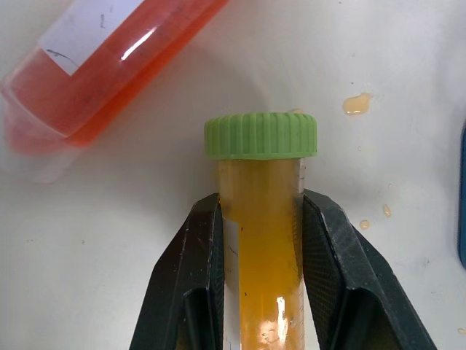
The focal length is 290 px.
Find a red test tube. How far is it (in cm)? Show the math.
Location: (110, 65)
Endpoints: (61, 16), (139, 92)
Size in pixels = √((139 − 61)² + (92 − 16)²) = 109 px
Actual size ≈ 2.9 cm
Distance from the camera = focal length × actual size ÷ size in pixels = 290 × 2.9 ÷ 109 = 7.7 cm
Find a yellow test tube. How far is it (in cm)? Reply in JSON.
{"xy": [265, 291], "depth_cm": 8.4}
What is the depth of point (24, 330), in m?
0.098
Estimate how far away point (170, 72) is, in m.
0.093
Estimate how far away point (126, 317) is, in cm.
10.2
